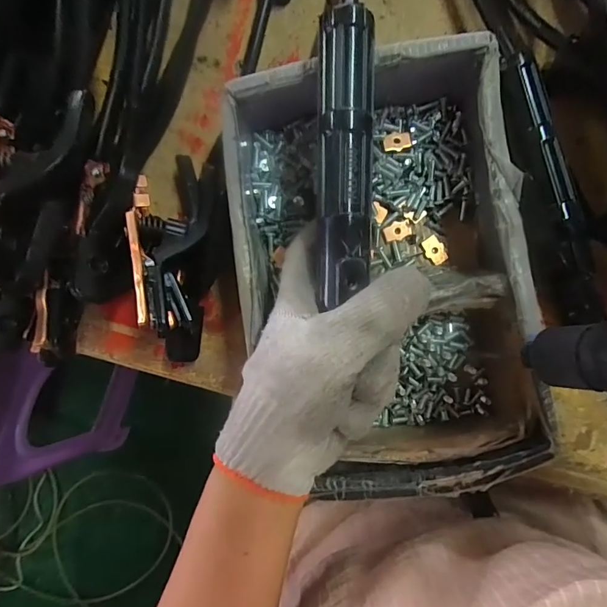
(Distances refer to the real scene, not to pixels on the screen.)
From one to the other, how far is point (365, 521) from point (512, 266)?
0.23 m

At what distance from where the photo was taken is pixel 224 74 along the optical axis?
31.1cm

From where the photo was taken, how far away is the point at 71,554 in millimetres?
1120

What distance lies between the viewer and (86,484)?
1.08m

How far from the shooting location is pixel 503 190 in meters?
0.25

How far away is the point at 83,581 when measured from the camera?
3.775ft

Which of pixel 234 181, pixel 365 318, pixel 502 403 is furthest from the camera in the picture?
pixel 502 403

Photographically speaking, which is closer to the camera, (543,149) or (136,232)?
(136,232)

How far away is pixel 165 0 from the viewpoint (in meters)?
0.30

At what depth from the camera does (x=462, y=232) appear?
0.30 meters

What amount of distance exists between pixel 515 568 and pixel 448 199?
224 millimetres

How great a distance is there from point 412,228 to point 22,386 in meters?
0.69

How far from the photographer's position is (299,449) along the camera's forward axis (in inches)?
8.06

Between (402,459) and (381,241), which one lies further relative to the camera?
(381,241)

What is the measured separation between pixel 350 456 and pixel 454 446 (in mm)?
64

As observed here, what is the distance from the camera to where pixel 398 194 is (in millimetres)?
296

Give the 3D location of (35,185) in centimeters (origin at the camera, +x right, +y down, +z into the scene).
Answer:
(-14.0, -6.2, 22.3)

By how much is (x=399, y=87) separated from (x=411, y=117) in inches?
0.83

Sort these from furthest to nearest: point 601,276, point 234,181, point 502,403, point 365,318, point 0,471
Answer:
point 0,471
point 601,276
point 502,403
point 234,181
point 365,318

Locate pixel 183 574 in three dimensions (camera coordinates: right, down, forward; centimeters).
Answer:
(-6.5, 14.8, 22.7)

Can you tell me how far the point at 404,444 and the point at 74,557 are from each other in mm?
1251

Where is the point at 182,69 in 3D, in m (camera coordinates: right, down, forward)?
(-0.088, -0.169, 0.309)

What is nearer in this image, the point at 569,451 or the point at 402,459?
the point at 402,459
